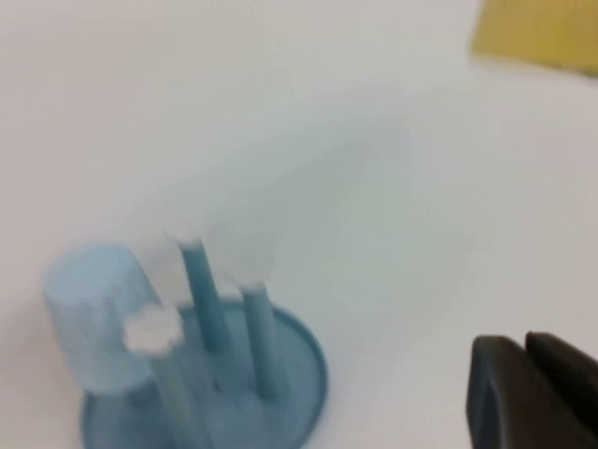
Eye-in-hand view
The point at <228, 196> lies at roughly 63.0 cm from the camera.
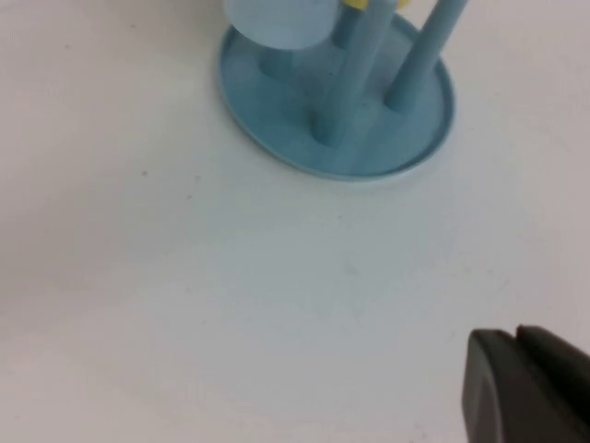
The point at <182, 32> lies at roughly 47.7 cm from the camera.
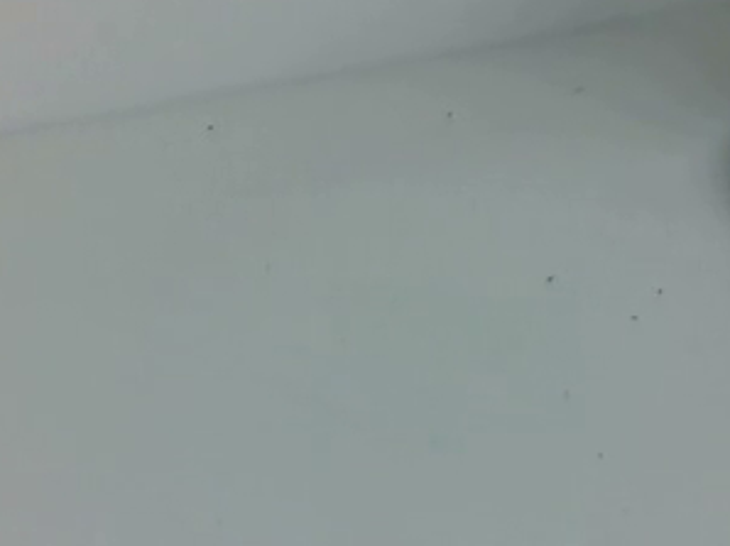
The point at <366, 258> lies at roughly 50.9 cm from the camera.
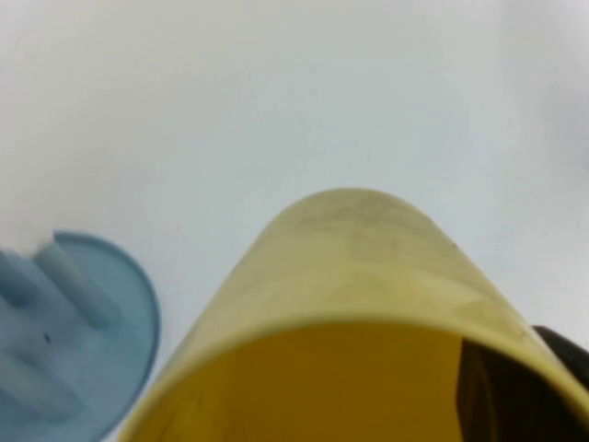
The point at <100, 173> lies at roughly 53.8 cm from the camera.
